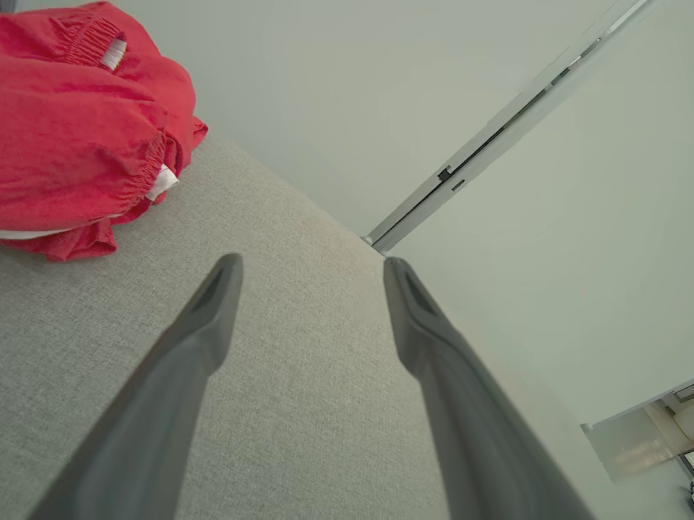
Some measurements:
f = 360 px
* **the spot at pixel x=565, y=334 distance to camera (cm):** 110.9
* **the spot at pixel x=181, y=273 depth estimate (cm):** 25.4
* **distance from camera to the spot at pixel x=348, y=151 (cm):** 83.1
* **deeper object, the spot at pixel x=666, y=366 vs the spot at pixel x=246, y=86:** spot at pixel x=666, y=366
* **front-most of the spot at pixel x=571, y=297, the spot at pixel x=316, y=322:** spot at pixel x=316, y=322
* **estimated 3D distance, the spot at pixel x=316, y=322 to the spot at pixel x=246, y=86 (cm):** 64.0
